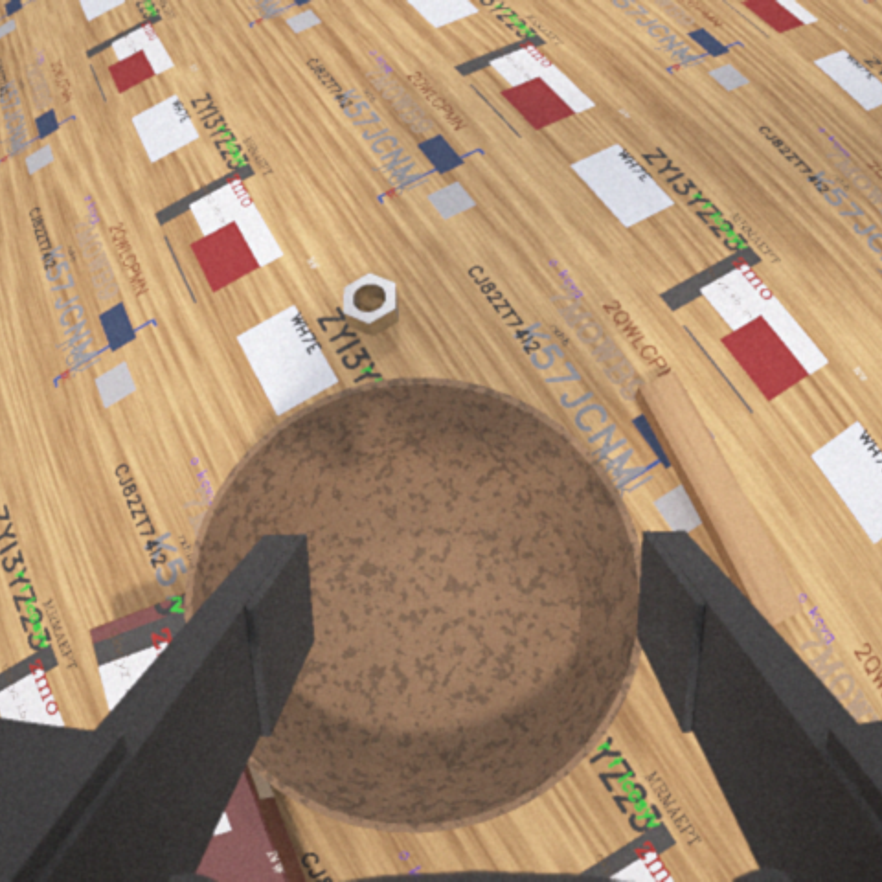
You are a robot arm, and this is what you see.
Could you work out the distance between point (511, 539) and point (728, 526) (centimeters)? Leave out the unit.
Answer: 7.2
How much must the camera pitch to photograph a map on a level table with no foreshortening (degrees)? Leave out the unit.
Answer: 22
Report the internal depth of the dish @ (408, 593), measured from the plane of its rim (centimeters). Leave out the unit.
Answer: 3.3
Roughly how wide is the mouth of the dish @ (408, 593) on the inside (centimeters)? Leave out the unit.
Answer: 12.8
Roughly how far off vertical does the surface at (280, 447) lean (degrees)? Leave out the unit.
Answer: 17
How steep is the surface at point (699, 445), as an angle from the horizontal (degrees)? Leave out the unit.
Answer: 0
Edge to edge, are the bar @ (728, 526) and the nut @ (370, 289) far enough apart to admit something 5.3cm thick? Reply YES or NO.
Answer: YES
